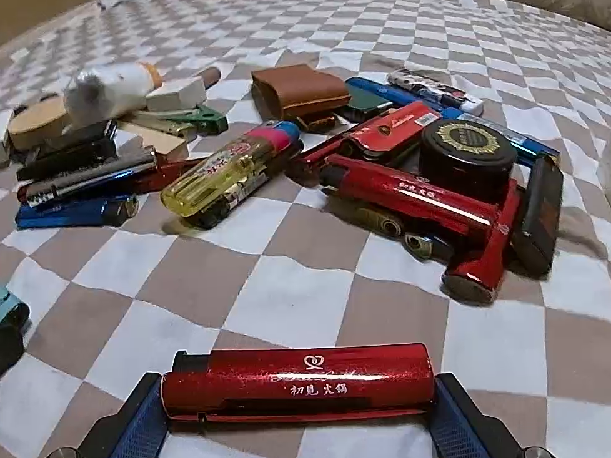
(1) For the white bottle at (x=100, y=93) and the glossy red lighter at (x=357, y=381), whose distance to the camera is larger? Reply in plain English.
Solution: The white bottle, I'd say.
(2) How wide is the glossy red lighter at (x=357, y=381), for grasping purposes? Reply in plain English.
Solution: Somewhere near 2.1 centimeters.
